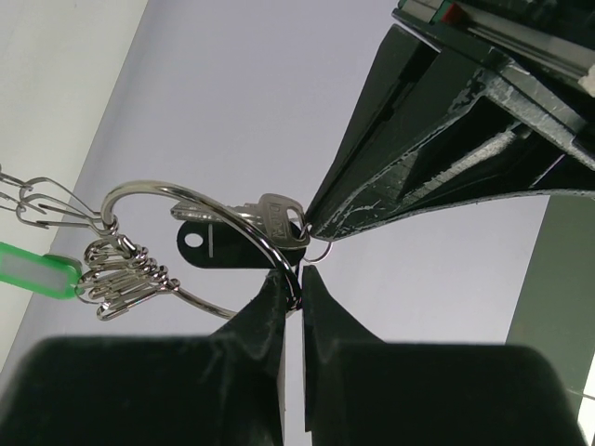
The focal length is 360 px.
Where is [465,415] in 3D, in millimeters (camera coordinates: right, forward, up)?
(14, 30, -16)

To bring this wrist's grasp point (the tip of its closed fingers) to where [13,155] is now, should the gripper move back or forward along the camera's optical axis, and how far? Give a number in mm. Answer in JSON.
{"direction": "forward", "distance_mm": 324}

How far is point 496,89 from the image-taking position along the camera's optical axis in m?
0.097

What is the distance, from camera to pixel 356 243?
0.715 m

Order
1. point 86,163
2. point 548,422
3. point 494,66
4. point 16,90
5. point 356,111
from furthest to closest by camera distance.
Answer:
point 86,163, point 16,90, point 356,111, point 494,66, point 548,422

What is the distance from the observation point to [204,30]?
27.62 inches

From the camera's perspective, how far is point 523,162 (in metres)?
0.137

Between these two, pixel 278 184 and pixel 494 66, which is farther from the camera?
pixel 278 184

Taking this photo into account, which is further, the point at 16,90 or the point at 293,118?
the point at 293,118

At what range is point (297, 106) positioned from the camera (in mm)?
722

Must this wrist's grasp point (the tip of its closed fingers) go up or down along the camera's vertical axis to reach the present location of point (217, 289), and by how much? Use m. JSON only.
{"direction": "down", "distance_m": 0.106}

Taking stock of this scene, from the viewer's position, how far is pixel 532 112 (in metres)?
0.105

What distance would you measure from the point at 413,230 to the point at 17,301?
72.1cm

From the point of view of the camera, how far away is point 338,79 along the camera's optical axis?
73.2cm

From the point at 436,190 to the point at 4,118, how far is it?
520mm

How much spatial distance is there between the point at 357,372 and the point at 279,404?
0.113 feet

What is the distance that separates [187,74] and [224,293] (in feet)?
1.410

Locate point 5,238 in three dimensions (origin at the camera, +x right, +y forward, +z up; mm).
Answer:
(-420, 511, -18)

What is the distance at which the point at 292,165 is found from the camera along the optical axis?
0.719m

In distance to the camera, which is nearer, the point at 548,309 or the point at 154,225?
the point at 154,225

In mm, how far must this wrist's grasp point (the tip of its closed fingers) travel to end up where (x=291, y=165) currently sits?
586

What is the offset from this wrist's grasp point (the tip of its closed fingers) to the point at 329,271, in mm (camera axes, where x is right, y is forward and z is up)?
(62, 561, -73)

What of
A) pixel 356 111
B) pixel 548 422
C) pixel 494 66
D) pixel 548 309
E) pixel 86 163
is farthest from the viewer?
pixel 548 309

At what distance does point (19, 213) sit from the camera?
0.496 meters

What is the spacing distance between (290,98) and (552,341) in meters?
1.051

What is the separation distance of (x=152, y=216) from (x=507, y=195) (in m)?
0.655

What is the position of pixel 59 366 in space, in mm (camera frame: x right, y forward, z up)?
(-22, 33, -13)
